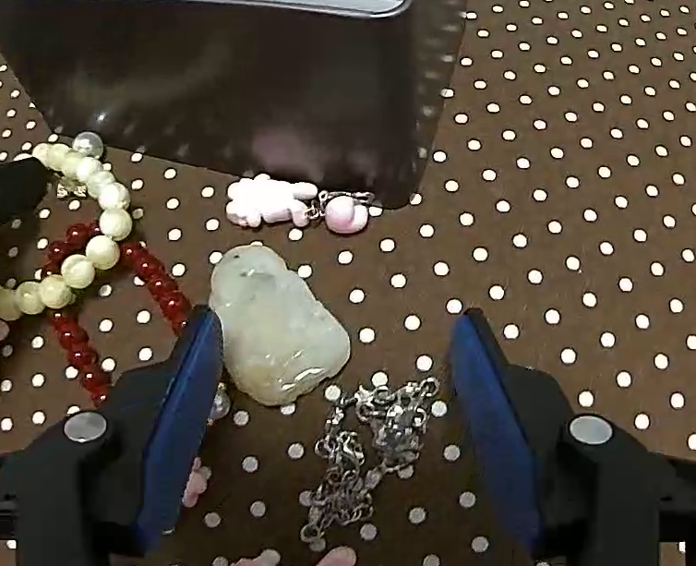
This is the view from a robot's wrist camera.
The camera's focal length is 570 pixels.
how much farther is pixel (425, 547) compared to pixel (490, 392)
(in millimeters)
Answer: ~27 mm.
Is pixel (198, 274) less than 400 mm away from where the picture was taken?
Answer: Yep.
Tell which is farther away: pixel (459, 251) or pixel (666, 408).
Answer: Pixel (459, 251).
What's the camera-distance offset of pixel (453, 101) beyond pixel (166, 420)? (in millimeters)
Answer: ~92 mm.
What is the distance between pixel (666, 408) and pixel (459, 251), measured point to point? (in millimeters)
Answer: ~71 mm.
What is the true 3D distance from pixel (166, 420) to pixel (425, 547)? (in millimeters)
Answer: ~70 mm.
